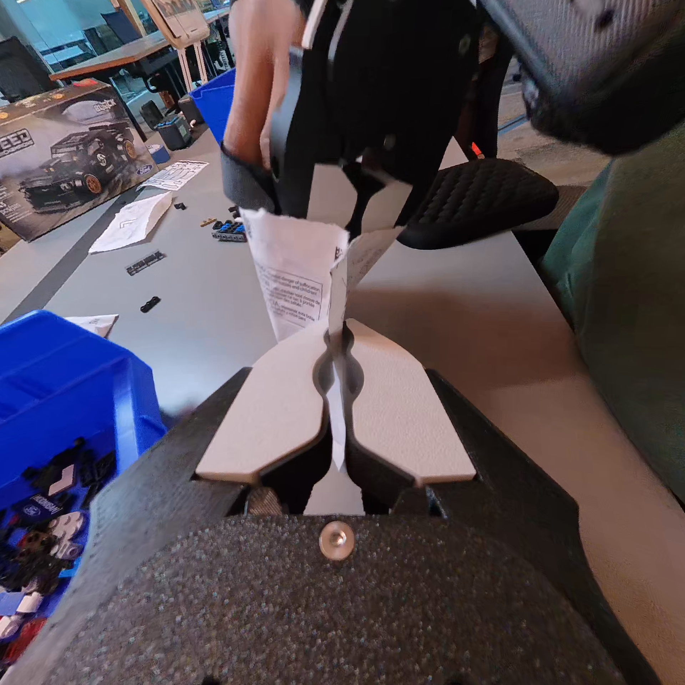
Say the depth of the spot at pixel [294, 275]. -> 12.7 cm
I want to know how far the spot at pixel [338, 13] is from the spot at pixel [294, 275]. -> 8.6 cm
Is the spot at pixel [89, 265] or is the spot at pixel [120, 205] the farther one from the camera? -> the spot at pixel [120, 205]
